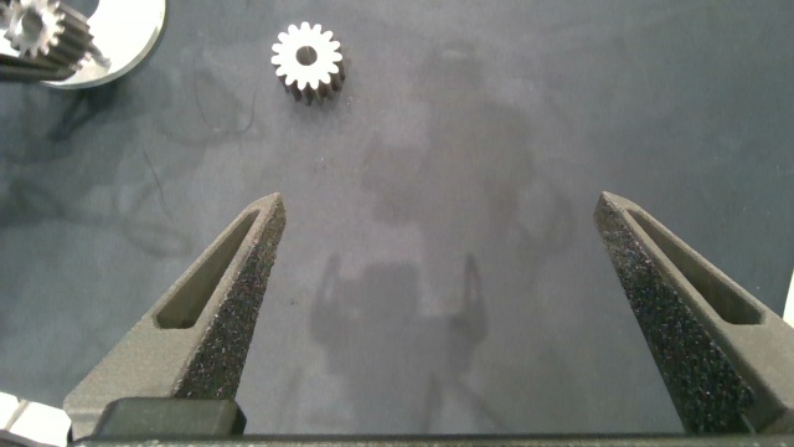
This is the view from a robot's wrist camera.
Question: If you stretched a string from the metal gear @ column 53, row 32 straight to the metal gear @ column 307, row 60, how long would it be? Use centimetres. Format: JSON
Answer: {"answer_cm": 15.2}

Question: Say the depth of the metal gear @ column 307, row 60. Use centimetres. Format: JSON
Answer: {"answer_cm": 29.9}

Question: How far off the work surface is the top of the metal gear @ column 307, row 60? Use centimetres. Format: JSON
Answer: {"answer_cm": 3.0}

